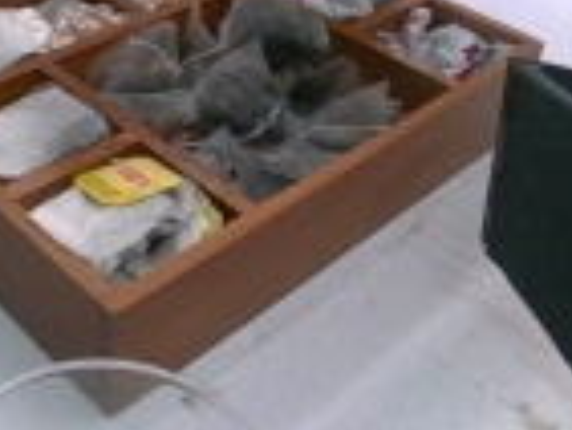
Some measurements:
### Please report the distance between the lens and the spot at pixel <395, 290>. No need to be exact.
36 cm.

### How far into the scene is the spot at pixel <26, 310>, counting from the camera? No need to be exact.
30 cm.

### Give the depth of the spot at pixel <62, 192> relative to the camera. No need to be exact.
30 cm.

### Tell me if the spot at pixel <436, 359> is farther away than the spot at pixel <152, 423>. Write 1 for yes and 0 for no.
1

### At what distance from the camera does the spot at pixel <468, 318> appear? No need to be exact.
36 cm.

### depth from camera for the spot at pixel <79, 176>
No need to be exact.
31 cm.

